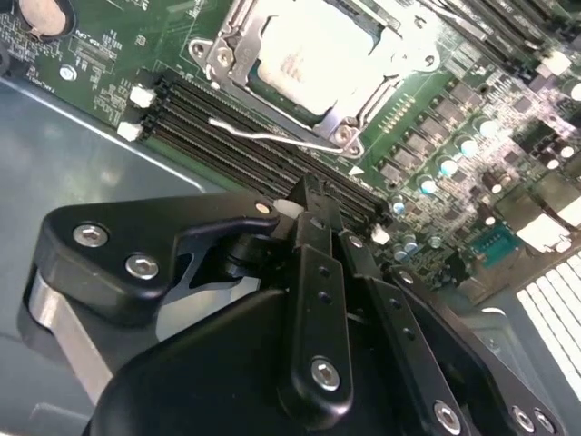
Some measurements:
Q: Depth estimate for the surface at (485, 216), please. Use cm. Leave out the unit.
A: 20.5
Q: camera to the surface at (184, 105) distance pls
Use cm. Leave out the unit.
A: 18.3
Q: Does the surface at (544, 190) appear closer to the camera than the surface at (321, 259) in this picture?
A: no
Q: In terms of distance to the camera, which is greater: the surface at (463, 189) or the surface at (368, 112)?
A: surface at (463, 189)
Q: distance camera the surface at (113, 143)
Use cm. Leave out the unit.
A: 19.2
